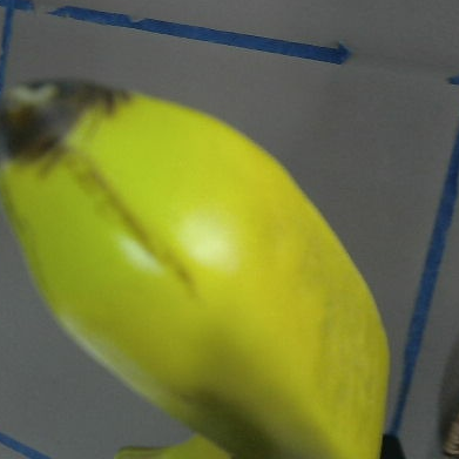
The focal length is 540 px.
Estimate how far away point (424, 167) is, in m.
0.369
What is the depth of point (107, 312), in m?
0.099
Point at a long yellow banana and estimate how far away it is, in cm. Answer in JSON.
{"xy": [182, 256], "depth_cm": 10.0}
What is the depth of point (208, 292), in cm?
10.2
